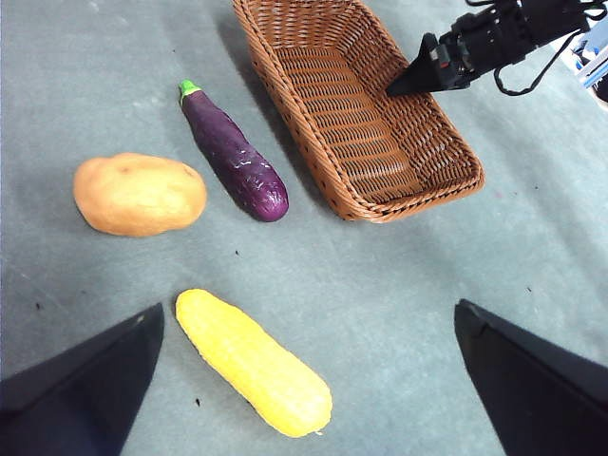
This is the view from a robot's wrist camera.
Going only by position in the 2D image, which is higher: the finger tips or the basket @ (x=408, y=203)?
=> the basket @ (x=408, y=203)
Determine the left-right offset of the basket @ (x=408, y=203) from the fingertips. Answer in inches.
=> 3.4 to the right
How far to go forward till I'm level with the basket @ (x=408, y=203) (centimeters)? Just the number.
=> 25.4
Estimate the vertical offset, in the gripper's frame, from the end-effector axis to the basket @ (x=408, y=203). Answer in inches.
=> 1.7 down
